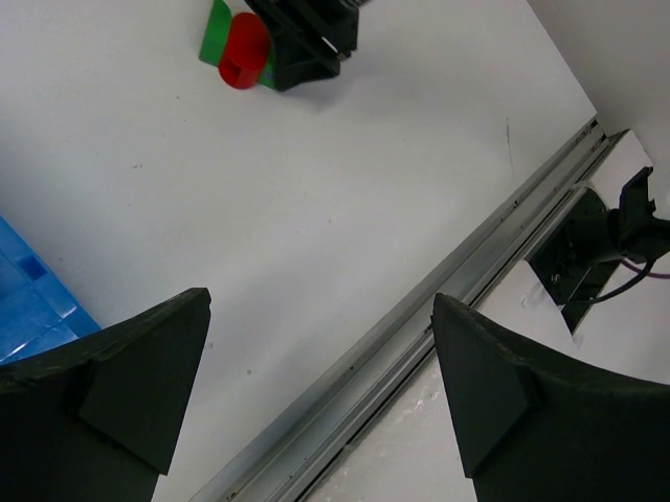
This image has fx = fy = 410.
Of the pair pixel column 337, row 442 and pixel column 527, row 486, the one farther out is pixel column 337, row 442.
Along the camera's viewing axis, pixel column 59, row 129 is 322 mm out.
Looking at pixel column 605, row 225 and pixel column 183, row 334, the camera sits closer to pixel column 183, row 334.
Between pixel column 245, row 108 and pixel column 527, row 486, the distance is 389 mm.
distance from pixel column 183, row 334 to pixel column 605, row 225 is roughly 542 mm
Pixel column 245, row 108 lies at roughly 397 mm from the camera.
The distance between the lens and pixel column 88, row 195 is 320 mm.
